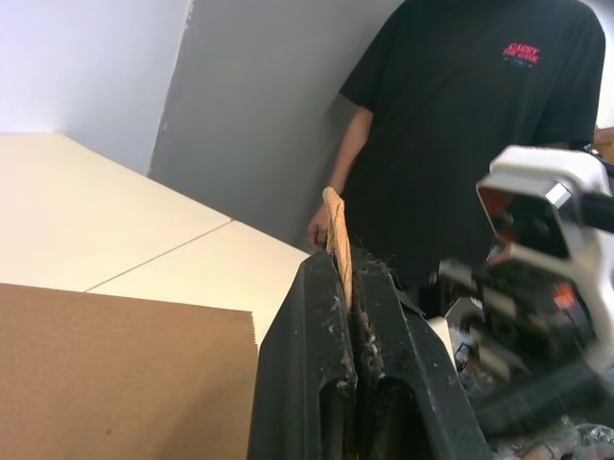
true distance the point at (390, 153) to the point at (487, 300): 27.5 inches
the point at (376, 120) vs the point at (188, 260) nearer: the point at (188, 260)
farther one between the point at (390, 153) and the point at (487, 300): the point at (390, 153)
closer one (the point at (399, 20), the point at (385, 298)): the point at (385, 298)
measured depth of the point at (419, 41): 32.3 inches
